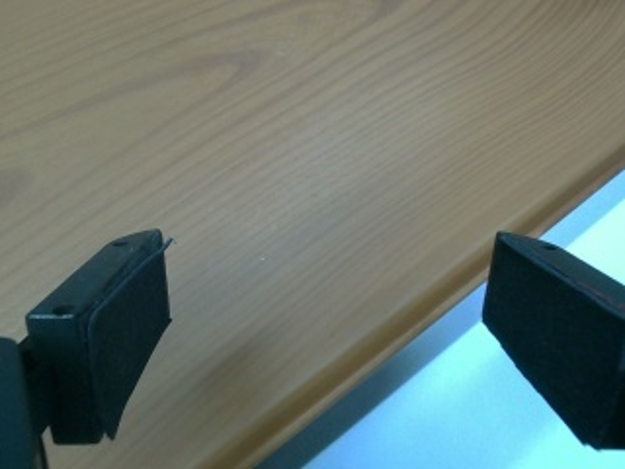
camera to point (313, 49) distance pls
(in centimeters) It's about 17.4 centimeters away.
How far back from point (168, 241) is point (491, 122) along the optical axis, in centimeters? Depth difference is 3.1 centimeters.
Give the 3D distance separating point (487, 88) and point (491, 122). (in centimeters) It comes to 1.6 centimeters.
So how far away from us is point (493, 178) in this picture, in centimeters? Roughly 15.1 centimeters.
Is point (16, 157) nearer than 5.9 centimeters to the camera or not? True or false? False.
